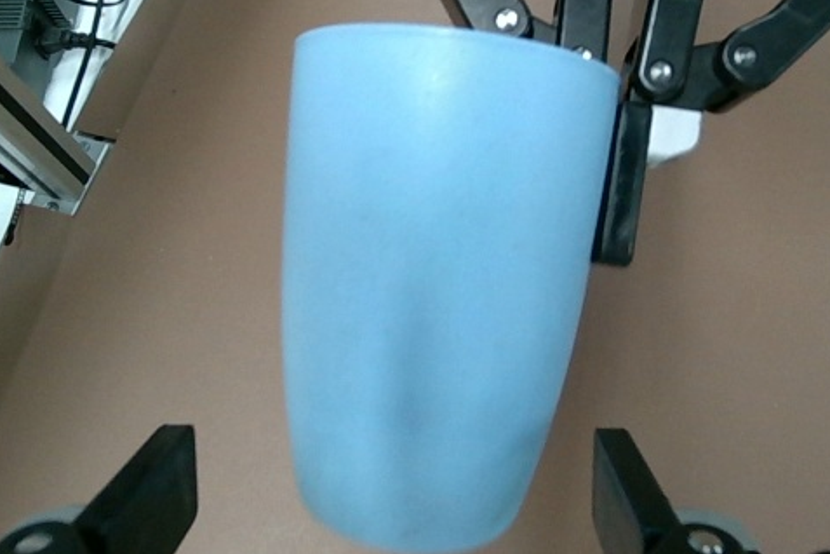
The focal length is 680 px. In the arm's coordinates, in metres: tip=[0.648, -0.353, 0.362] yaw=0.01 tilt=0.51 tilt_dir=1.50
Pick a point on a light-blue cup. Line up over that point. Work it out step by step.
Light-blue cup: pixel (448, 150)
Where the gripper would land: (398, 440)
Gap right in the picture ≈ 0.010 m
Gap up in the picture ≈ 0.050 m
Picture right, in the arm's axes = (cos(yaw), sin(yaw)) = (cos(0.01), sin(0.01)) = (1.000, 0.010)
Picture up, in the arm's axes = (-sin(yaw), cos(yaw)) = (-0.010, 1.000)
Move = gap right × picture right + gap up × picture up = 0.010 × (1.000, 0.010) + 0.050 × (-0.010, 1.000) = (0.009, 0.050) m
Goal = tip + move = (0.648, -0.353) + (0.009, 0.050) = (0.657, -0.303) m
Distance to move = √(0.009² + 0.050²) = 0.051 m
Lined up to begin with (within 0.02 m)? 0.051 ≥ 0.02, so no
